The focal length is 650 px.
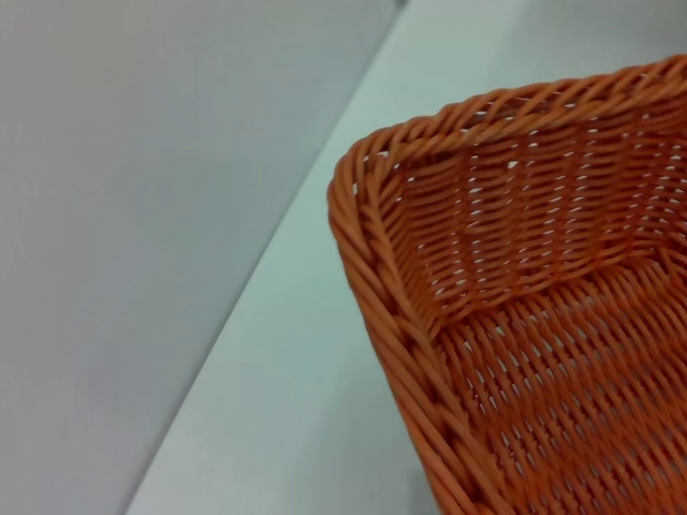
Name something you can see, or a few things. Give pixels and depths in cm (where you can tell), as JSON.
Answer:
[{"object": "orange basket", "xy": [515, 354]}, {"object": "grey wall", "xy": [140, 193], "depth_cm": 35.6}]

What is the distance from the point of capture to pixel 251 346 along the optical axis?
0.428m

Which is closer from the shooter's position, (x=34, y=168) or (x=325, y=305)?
(x=34, y=168)

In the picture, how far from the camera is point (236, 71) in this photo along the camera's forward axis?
1.236 feet

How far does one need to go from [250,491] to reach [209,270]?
5.42 inches

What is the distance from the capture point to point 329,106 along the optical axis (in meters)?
0.454

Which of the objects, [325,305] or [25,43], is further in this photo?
[325,305]

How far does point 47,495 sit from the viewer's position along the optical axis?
36.8 centimetres

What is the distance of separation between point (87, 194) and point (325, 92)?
0.185 metres

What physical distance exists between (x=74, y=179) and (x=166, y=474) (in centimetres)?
20.7

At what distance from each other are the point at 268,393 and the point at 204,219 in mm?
116

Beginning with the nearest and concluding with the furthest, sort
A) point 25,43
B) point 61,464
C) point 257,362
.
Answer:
point 25,43 → point 61,464 → point 257,362

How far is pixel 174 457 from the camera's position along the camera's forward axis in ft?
1.402

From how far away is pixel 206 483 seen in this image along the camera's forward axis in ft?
1.353

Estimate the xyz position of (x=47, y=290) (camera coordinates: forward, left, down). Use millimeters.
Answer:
(328, 144, 15)

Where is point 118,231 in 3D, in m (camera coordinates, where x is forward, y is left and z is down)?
(0.352, 0.117, -0.016)

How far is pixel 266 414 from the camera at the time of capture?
16.06 inches

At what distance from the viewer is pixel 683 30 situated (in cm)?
36.7
